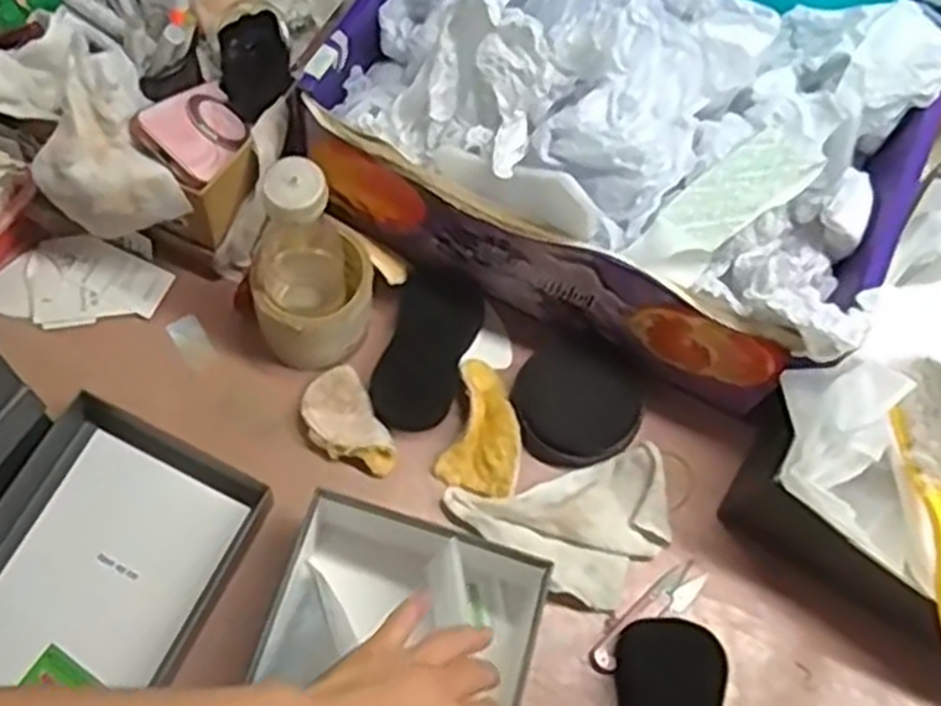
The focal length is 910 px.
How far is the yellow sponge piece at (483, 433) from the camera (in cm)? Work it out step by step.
Edges: (498, 372), (466, 491)
Actual span ≈ 9.0 cm
Apparent span = √((498 - 466)² + (491 - 372)²) = 123 px
Depth = focal length × actual span / apparent span = 910 × 9.0 / 123 = 66.6 cm
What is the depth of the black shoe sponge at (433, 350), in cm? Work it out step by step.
Edges: (454, 270), (399, 430)
Actual span ≈ 12.9 cm
Apparent span = √((454 - 399)² + (430 - 270)²) = 169 px
Depth = focal length × actual span / apparent span = 910 × 12.9 / 169 = 69.5 cm
